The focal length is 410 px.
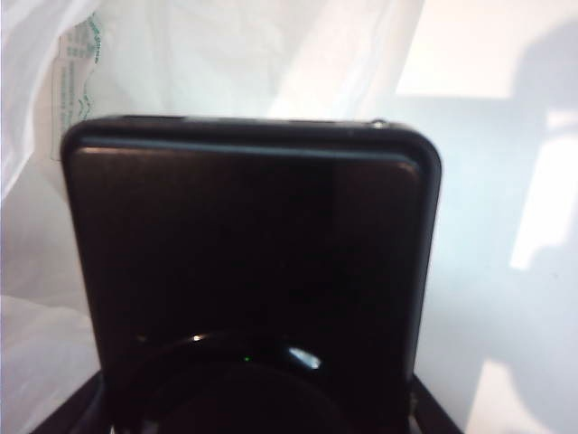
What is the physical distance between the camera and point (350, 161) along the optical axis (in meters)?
0.069

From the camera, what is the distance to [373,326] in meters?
0.079

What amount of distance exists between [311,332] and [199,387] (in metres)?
0.026

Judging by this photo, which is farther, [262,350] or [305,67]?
[305,67]

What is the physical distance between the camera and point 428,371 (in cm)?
17.8

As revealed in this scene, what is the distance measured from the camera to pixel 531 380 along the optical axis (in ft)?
0.508

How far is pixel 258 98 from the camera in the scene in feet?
0.686

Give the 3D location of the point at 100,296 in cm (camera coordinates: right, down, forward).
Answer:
(-3.9, 1.6, 8.3)

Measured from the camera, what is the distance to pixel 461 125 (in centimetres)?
16.2

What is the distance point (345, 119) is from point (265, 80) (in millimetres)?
47

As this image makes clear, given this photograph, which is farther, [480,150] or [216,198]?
[480,150]

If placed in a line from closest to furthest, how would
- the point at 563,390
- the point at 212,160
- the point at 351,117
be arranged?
the point at 212,160 → the point at 563,390 → the point at 351,117

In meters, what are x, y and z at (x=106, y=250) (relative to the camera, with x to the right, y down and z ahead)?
(-0.036, 0.007, 0.080)

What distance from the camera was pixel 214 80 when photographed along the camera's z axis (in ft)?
0.735

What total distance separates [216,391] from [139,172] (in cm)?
4.6

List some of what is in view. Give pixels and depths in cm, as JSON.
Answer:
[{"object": "power bank", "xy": [248, 272], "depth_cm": 7.8}]

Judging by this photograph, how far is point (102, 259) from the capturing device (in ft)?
0.264

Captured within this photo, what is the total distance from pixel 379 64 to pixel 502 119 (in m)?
0.056
